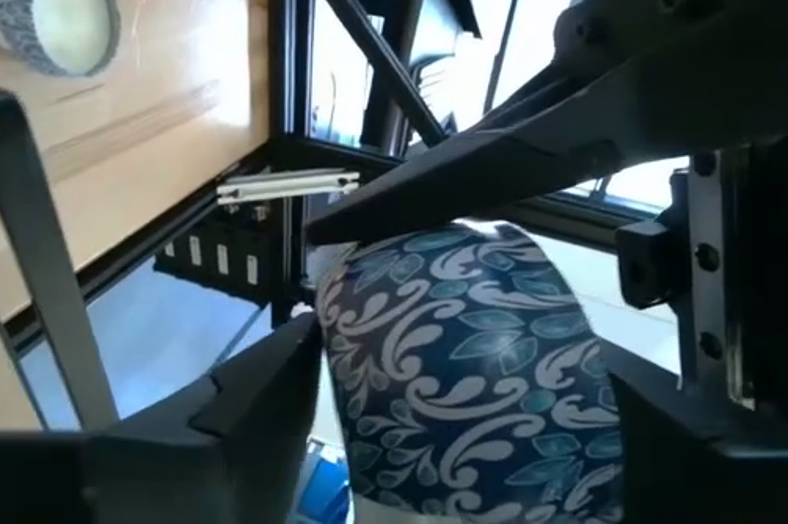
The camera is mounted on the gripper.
[request] Would turning the camera left swing it away from or toward the blue-and-white patterned candle stick holder seen at (x=52, y=13)?
[reply] toward
[request] Want the blue-and-white patterned candle stick holder seen at (x=52, y=13) closer to the image centre? Push it from which side, right or left?
[reply] left
